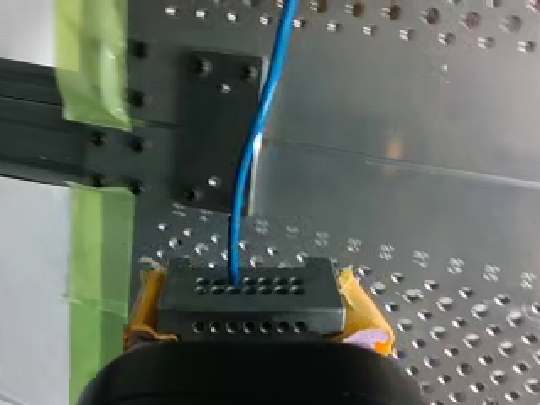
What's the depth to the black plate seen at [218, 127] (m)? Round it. around 0.32 m
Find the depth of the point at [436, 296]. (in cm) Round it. around 32 cm
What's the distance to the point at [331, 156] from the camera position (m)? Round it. around 0.31 m
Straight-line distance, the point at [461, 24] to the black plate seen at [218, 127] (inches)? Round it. around 6 in
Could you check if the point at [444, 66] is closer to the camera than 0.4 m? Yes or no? yes
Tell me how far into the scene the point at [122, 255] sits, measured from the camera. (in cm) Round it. around 37 cm
